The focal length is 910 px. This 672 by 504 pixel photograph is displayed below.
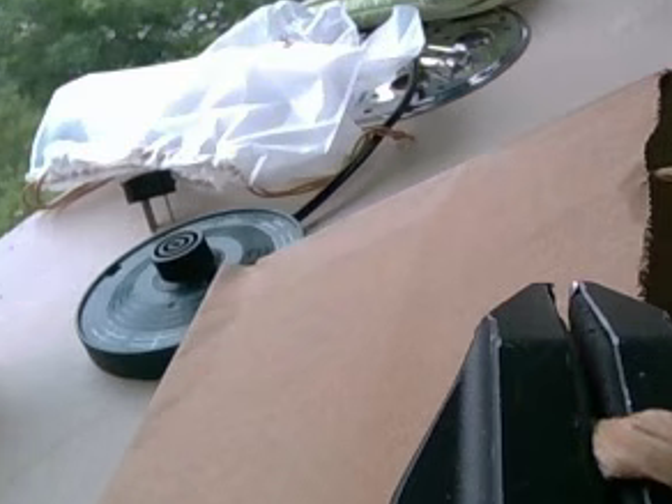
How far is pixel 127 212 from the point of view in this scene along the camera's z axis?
1.994 ft

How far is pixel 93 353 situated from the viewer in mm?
459

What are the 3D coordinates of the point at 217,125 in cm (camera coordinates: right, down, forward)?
(-6.9, -7.6, 56.7)

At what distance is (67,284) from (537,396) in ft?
1.676

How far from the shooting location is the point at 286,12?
68.0 centimetres

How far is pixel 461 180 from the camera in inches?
7.97

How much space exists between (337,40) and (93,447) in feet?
1.191

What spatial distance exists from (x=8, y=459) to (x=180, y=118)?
0.240 meters

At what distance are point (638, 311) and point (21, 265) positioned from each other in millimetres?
554

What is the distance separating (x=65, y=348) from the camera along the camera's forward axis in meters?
0.493

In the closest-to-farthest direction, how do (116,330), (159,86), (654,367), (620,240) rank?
(654,367) < (620,240) < (116,330) < (159,86)

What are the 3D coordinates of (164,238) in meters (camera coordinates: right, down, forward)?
(-0.088, -0.007, 0.501)

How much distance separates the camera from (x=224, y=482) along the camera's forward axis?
18.6cm

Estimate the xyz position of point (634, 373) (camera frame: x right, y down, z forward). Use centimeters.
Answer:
(2.3, 0.9, 6.7)

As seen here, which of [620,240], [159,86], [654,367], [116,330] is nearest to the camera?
[654,367]

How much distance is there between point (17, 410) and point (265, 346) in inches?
11.13

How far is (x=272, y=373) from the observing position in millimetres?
206

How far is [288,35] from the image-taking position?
0.677 meters

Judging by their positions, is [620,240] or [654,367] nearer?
[654,367]

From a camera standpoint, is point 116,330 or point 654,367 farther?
point 116,330

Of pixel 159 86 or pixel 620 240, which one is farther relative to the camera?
pixel 159 86

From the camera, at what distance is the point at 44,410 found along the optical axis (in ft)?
1.491

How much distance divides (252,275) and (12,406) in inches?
9.86
